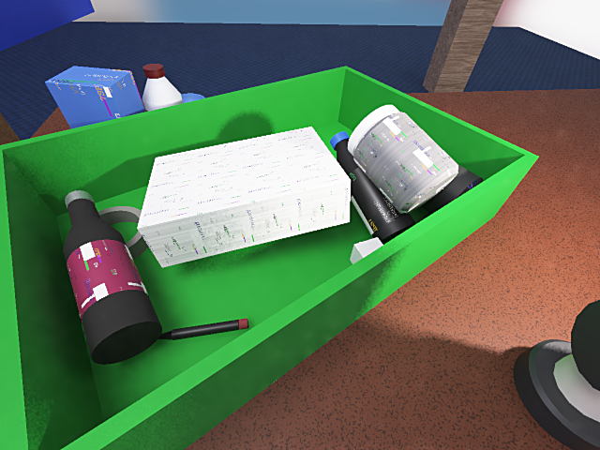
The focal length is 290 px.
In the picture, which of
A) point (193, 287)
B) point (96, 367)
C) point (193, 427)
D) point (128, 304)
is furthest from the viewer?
point (193, 287)

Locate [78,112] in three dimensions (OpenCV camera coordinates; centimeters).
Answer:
(-32.7, -16.6, 42.8)

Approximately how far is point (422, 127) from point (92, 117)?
53.4cm

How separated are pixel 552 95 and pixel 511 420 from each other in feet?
3.244

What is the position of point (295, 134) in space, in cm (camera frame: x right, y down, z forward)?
(-0.6, -13.6, 43.7)

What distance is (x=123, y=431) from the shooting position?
6.82 inches

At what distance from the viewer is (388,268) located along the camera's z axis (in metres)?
0.297

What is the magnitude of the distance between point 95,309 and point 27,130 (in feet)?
8.051

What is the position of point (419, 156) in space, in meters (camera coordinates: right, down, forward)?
(0.132, -0.076, 0.321)

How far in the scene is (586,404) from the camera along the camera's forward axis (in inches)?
10.21

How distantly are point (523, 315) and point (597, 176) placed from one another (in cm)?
44.1

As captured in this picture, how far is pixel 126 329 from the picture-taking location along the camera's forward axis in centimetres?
26.1

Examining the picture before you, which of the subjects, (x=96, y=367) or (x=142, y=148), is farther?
(x=142, y=148)

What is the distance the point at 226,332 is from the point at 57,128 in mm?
614

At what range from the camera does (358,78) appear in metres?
0.589

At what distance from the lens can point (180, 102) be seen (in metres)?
0.507

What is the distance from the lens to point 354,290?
273mm

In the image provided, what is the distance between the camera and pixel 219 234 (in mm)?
339

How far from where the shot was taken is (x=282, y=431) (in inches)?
10.83

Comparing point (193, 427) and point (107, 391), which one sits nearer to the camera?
point (193, 427)

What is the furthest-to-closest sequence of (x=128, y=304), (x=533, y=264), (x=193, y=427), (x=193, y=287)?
(x=533, y=264)
(x=193, y=287)
(x=128, y=304)
(x=193, y=427)

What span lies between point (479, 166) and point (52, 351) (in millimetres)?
577
